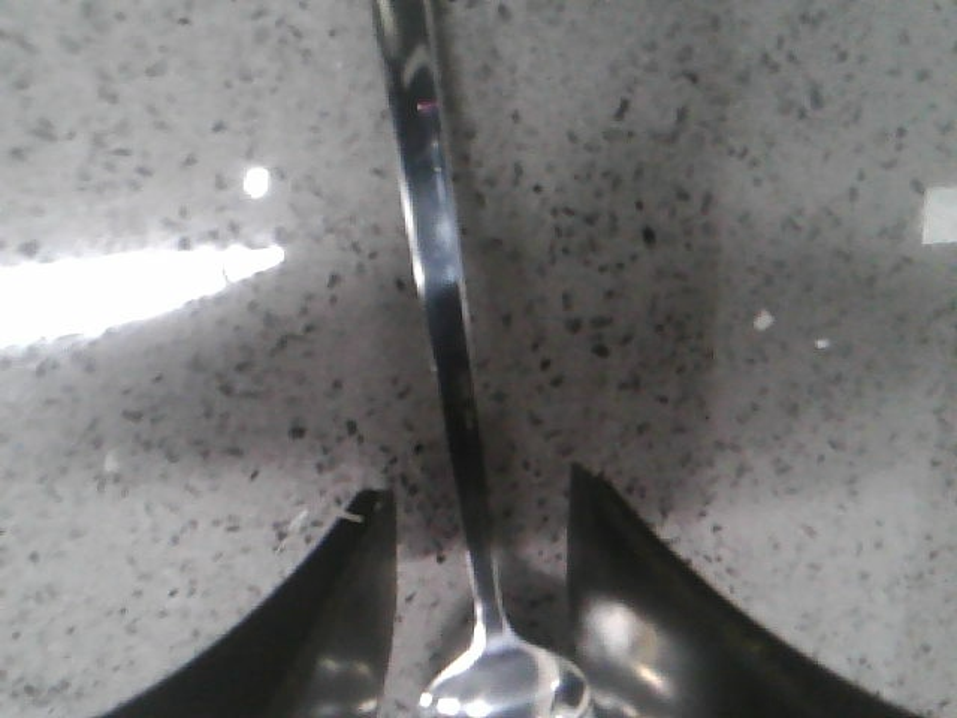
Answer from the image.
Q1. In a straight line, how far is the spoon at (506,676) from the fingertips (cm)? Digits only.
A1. 4

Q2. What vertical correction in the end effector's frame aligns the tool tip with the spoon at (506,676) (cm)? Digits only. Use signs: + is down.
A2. 4

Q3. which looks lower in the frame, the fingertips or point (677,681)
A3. point (677,681)

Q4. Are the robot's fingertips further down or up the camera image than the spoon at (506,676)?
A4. up

